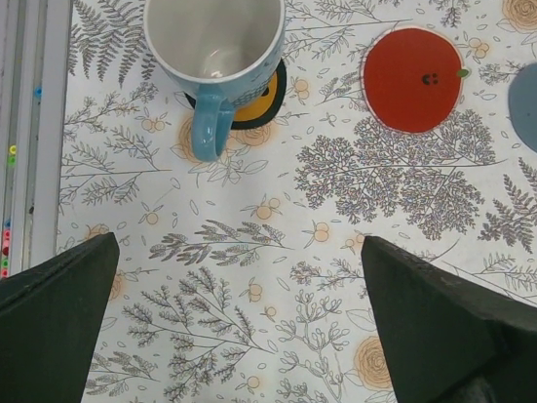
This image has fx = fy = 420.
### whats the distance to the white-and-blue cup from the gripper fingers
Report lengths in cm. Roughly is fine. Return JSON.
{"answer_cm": 21}

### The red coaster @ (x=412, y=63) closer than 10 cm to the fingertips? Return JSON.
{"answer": false}

